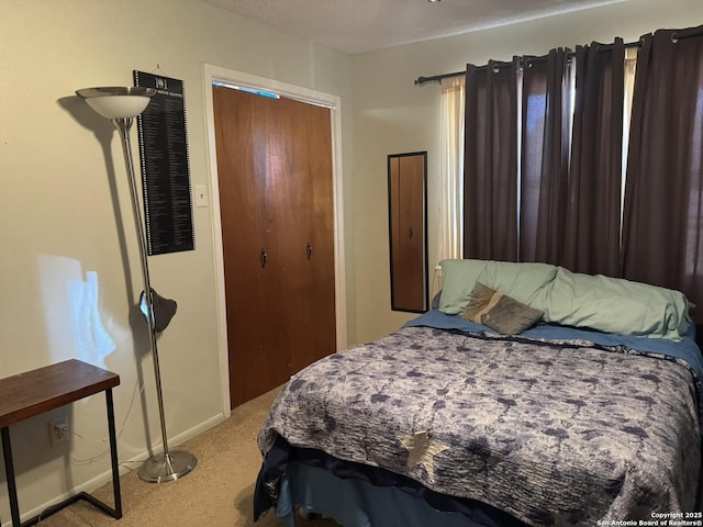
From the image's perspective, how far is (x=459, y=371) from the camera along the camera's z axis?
2.07 metres

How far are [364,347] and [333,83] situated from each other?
221cm

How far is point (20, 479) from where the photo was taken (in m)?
2.08

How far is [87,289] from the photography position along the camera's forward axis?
2285mm

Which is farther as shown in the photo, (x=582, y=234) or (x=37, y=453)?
(x=582, y=234)

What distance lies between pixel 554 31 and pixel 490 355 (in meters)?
2.06

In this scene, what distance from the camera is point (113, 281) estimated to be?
2.39m

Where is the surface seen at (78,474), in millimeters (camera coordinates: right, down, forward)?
(-1243, 963, 2307)

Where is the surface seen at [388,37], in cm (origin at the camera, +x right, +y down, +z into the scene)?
(25, -154, 345)

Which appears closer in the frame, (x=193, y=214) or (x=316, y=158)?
(x=193, y=214)

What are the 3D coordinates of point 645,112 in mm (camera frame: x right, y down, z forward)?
(1597, -821, 2752)

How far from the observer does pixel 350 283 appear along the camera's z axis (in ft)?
13.4

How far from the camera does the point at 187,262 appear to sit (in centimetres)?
274

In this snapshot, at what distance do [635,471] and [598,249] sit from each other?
1816 millimetres

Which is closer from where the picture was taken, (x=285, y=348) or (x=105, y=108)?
(x=105, y=108)

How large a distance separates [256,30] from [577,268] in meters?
2.39

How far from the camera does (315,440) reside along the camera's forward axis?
1.89m

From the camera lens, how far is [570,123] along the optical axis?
9.81 ft

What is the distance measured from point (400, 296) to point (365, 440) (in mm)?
2187

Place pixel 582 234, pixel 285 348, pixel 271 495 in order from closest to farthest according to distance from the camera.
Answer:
pixel 271 495 → pixel 582 234 → pixel 285 348

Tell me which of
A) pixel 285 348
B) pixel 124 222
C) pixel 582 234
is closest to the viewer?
pixel 124 222

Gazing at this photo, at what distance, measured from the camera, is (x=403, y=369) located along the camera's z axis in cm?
209

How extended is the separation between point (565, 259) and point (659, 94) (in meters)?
1.00
